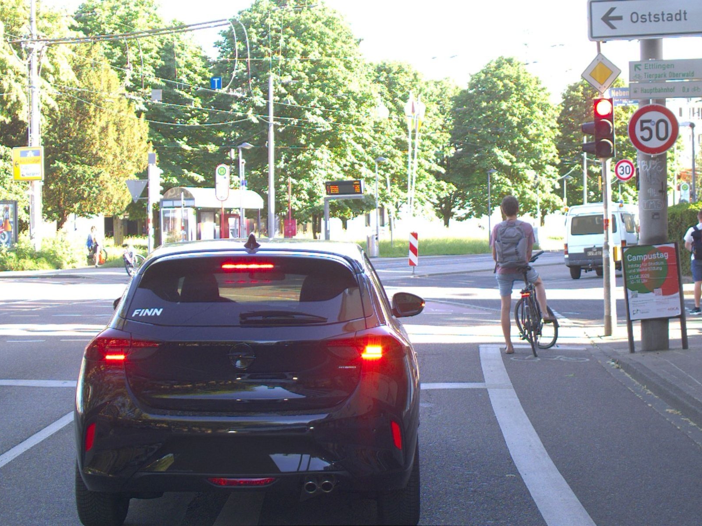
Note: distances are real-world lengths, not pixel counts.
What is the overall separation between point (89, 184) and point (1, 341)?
1763 inches

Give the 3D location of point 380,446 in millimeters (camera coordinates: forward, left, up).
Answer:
(6993, -136, -847)

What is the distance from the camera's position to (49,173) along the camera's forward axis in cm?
5530

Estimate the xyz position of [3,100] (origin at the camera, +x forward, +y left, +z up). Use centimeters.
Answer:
(5860, 1357, 631)

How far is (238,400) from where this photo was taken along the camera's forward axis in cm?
693

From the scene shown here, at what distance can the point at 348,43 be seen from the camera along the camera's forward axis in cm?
7540

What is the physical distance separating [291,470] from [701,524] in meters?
2.31

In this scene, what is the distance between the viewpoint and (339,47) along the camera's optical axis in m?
75.8

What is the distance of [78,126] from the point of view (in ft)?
210

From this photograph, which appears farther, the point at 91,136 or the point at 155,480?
the point at 91,136

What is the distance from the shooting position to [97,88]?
63705 mm

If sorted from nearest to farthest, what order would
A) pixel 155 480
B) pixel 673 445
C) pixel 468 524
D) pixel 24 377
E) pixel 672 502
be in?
pixel 155 480, pixel 468 524, pixel 672 502, pixel 673 445, pixel 24 377

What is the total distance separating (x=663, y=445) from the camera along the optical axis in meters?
10.6

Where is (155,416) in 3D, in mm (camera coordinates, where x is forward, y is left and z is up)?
(6904, 901, -702)

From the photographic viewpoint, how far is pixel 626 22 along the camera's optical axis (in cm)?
1744

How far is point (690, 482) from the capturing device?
9018mm

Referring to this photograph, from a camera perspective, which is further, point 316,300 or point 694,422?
point 694,422

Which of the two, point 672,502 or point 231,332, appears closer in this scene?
point 231,332

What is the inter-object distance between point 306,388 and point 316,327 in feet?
0.95

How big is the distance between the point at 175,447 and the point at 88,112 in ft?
191

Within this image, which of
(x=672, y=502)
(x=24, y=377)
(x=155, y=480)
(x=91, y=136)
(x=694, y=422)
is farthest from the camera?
(x=91, y=136)

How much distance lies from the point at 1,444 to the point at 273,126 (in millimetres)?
64201

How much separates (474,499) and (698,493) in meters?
1.33
